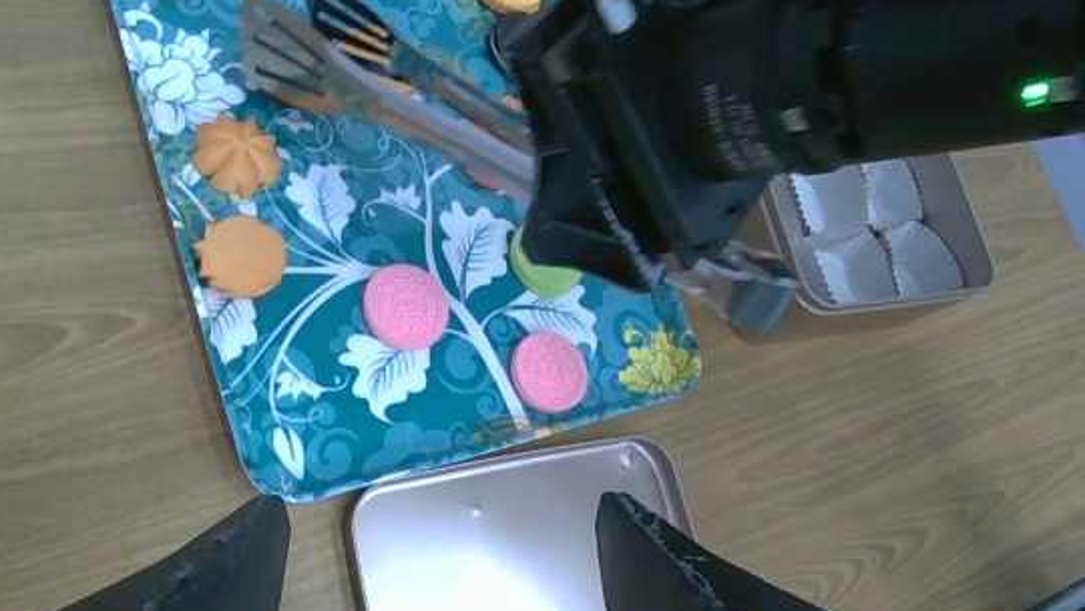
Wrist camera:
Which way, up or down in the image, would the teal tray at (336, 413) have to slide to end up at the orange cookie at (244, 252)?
Up.

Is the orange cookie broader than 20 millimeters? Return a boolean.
True

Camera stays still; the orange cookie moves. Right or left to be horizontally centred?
Right.

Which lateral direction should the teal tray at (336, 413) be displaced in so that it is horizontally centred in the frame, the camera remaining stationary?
Right.

